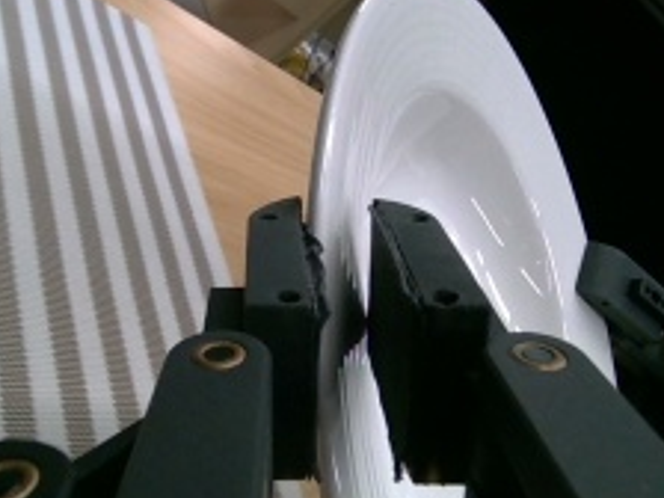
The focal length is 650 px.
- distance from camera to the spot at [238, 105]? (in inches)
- 18.6 inches or so.
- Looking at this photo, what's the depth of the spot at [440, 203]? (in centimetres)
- Around 20.6 centimetres.
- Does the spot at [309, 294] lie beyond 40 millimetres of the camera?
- yes
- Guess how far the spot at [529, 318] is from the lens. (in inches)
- 9.2 inches, roughly.
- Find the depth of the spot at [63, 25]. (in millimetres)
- Somewhere near 346 millimetres.
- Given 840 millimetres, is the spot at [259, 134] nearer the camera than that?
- yes
